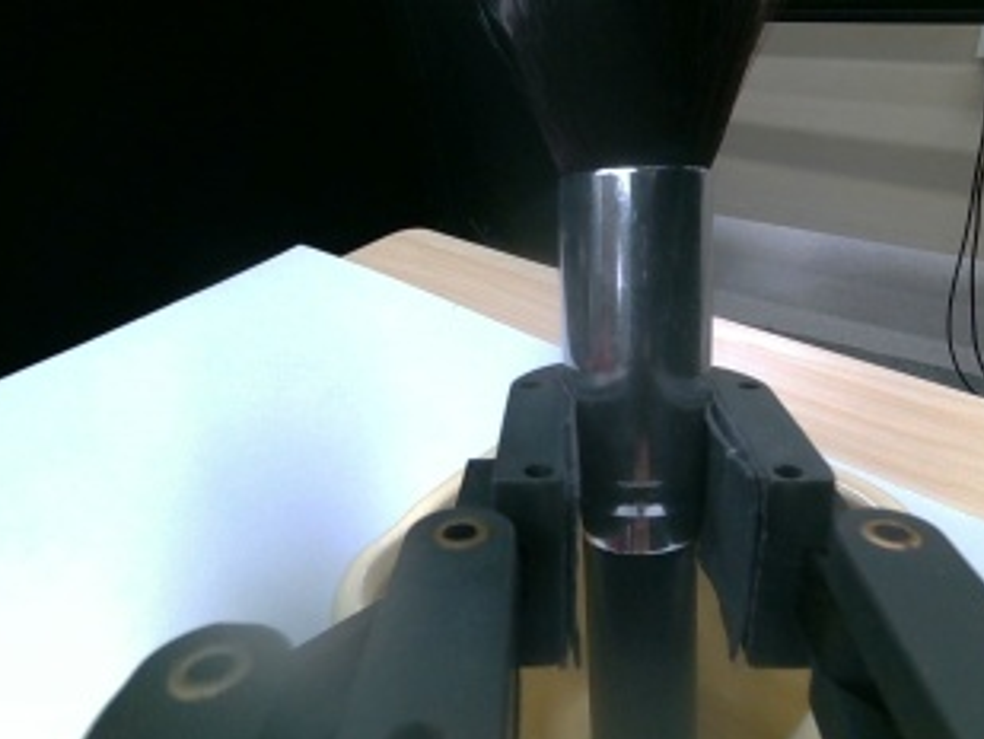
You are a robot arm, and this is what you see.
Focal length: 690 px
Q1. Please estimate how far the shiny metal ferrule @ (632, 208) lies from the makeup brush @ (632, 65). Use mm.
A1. 16 mm

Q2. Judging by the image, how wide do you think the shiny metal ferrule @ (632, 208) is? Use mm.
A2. 18 mm

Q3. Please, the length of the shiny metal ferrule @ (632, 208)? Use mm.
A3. 48 mm

